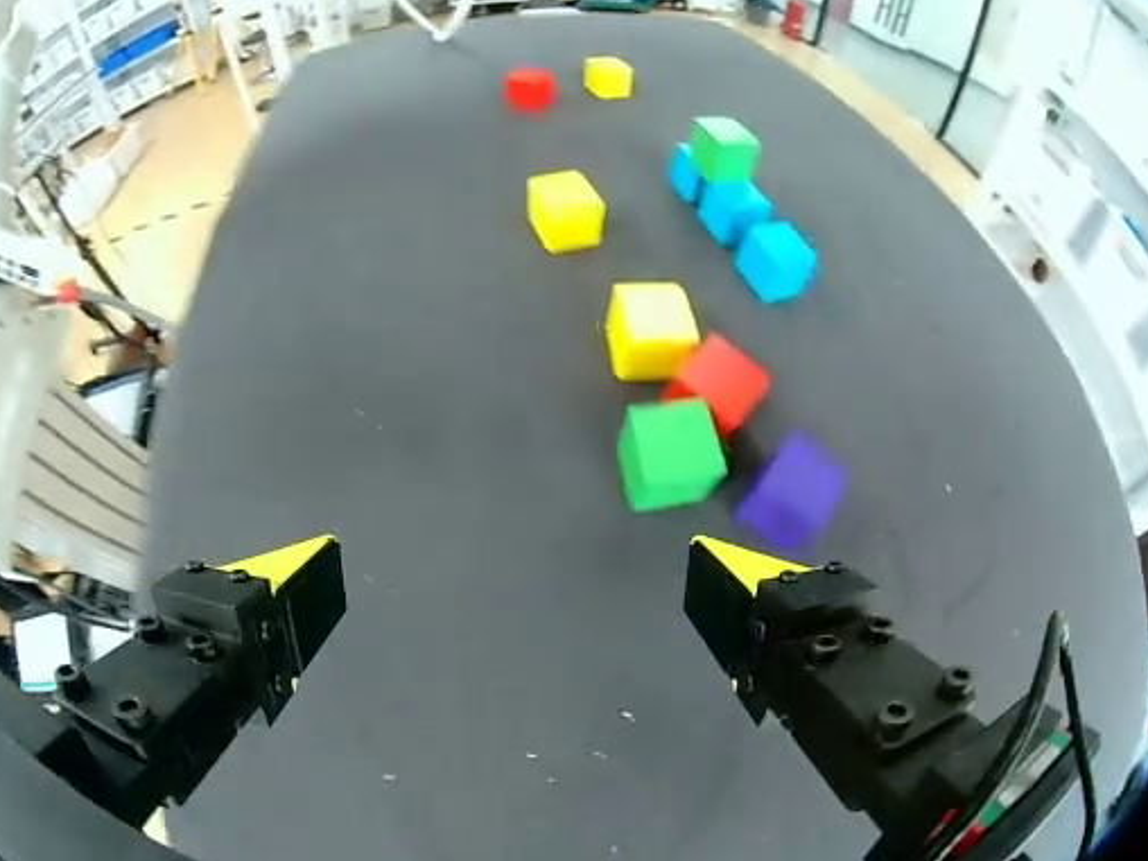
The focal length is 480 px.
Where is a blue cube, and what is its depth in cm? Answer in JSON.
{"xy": [776, 258], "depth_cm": 21.6}
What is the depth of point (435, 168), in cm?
30.7
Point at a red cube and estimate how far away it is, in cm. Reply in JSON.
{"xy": [722, 376], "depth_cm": 17.4}
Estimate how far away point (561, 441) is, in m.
0.192
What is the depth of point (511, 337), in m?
0.223
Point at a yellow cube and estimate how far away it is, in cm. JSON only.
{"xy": [649, 326], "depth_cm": 18.7}
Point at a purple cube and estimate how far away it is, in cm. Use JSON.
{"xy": [796, 496], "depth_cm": 14.5}
